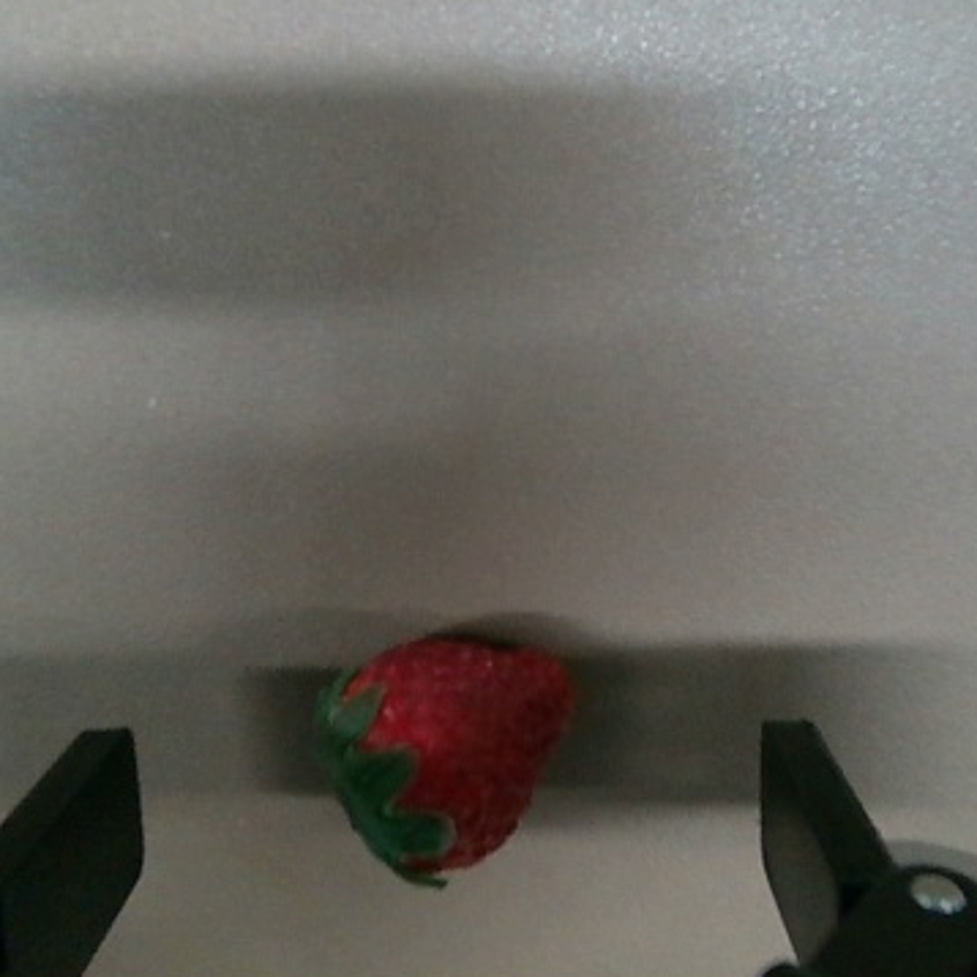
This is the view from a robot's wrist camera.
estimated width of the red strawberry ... 3.6 centimeters
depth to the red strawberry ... 14.1 centimeters
